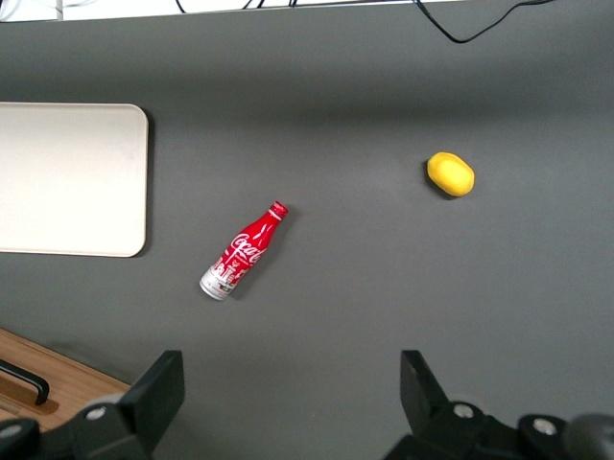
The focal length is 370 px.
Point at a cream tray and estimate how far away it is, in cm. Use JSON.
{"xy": [72, 177], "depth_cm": 66.3}
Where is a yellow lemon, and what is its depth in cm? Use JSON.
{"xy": [450, 175], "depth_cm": 59.0}
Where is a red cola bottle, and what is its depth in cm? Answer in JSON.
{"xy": [243, 252], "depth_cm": 60.7}
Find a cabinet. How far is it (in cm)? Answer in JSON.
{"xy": [66, 394], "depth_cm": 58.5}
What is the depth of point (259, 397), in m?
0.656
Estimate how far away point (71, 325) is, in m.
0.671
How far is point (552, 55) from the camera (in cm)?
61.8
